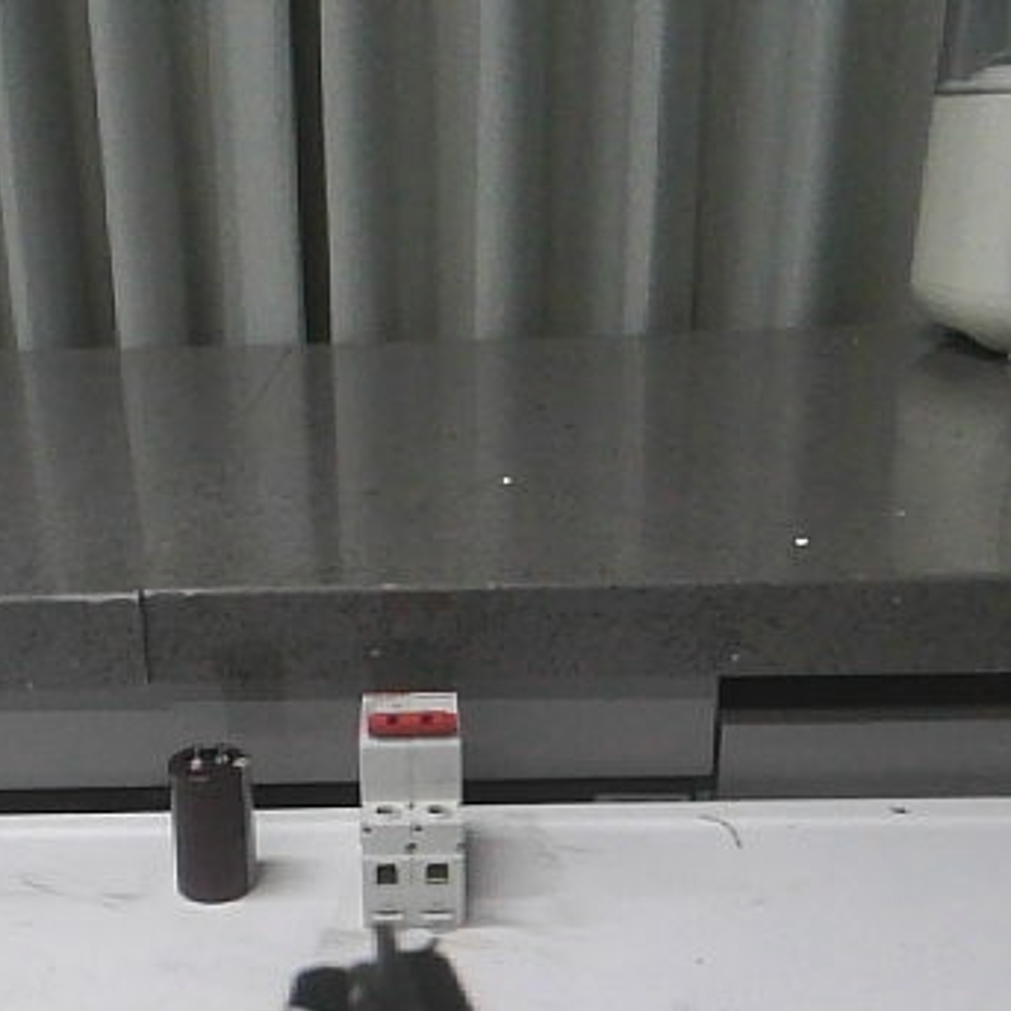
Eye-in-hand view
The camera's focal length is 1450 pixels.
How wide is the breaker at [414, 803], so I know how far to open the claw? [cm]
Looks like 3.5 cm.
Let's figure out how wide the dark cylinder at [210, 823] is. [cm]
I'd say 2.9 cm.
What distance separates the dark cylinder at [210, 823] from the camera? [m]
Looks like 0.523 m.
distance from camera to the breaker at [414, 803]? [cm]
The camera is 50.7 cm from the breaker at [414, 803].
